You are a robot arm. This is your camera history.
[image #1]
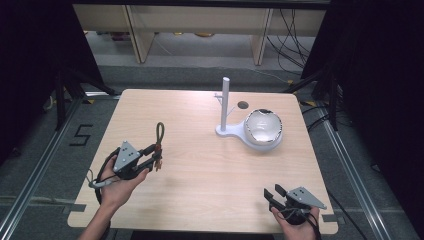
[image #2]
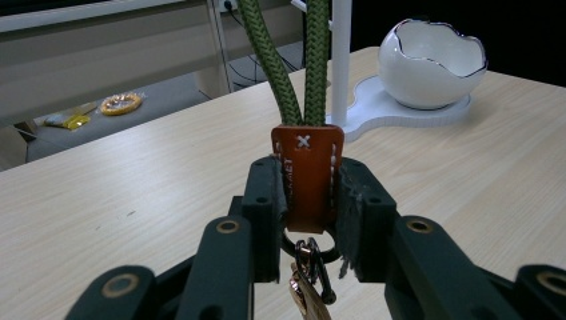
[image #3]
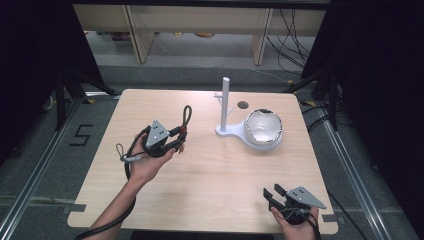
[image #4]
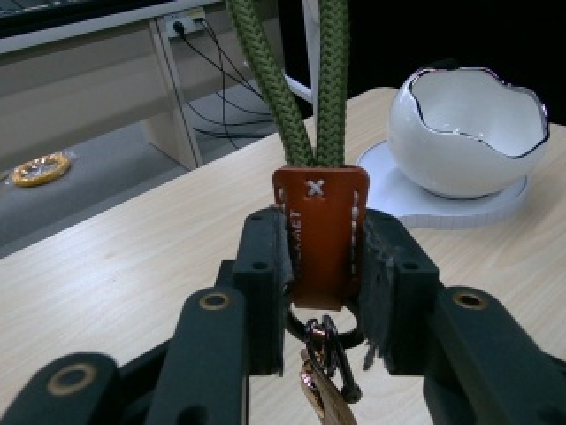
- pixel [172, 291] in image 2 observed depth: 6.6 cm
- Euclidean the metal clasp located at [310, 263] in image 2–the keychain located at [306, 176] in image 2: 3.0 cm
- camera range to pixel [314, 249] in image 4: 10.0 cm
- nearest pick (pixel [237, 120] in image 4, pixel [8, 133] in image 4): pixel [8, 133] in image 4
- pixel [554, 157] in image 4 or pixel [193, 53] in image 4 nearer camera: pixel [554, 157] in image 4
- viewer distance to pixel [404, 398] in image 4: 22.9 cm
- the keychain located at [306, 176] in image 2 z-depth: 9.9 cm
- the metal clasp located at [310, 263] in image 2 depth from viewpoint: 9.9 cm
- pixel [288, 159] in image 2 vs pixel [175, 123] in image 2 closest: pixel [288, 159] in image 2
